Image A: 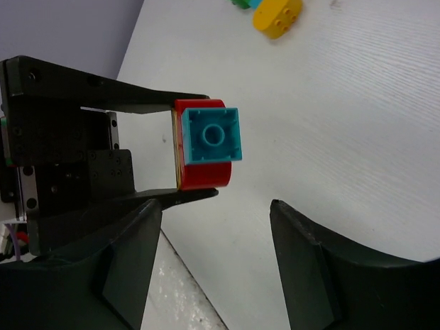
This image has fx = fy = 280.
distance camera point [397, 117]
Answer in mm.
279mm.
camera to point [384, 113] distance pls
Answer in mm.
287mm.
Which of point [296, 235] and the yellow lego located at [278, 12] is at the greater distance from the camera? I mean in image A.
The yellow lego located at [278, 12].
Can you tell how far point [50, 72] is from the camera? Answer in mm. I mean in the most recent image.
160mm.
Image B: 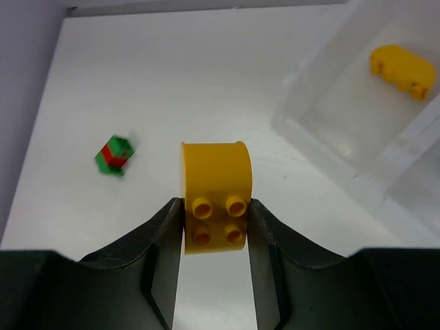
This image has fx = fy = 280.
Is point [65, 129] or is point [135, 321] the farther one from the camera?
Point [65, 129].
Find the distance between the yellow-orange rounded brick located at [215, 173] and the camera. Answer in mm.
129mm.
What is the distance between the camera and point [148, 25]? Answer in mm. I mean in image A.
626mm.
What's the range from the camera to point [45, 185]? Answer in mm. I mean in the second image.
593mm.
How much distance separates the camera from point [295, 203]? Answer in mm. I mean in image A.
347mm.
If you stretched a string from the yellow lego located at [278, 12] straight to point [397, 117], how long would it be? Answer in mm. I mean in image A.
191mm.
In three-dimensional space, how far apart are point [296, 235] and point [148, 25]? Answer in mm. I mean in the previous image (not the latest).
653mm.
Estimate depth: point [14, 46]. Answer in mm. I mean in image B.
615mm.
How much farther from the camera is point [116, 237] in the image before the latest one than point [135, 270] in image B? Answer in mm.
28mm.
